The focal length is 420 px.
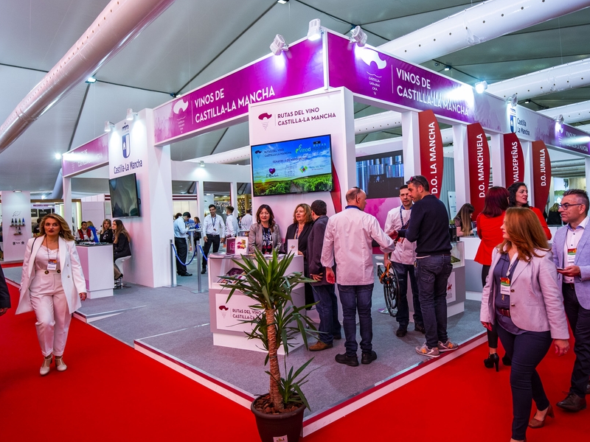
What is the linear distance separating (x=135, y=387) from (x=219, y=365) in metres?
0.63

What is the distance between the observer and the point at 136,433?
2.50 metres

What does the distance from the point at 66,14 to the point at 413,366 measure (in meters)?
7.69

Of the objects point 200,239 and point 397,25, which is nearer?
point 397,25

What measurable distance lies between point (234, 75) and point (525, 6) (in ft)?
11.7

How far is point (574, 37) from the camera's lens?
7.81m

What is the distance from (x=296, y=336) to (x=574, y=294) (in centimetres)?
228

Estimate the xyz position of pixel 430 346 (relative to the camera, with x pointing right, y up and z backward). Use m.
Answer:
(1.11, -1.03, -3.36)

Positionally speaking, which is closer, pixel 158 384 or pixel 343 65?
pixel 158 384

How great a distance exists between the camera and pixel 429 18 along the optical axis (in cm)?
743

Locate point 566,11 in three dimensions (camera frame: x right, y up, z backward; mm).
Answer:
(3012, 2332, -4445)

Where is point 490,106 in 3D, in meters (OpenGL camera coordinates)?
(3.39, 1.99, -7.03)

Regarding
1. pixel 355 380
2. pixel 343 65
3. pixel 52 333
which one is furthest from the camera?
pixel 343 65

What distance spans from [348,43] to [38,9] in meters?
5.62

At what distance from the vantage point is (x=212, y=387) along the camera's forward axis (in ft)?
10.1

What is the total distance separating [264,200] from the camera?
16.2ft

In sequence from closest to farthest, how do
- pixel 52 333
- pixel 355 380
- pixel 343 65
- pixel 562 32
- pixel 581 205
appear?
pixel 581 205
pixel 355 380
pixel 52 333
pixel 343 65
pixel 562 32

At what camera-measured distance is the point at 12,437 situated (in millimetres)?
2560

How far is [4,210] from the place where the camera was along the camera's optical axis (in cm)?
1382

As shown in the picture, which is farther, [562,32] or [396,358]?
[562,32]

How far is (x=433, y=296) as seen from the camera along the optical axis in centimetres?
334

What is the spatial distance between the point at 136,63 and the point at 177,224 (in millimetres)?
3786

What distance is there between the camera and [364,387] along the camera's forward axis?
2.81 metres
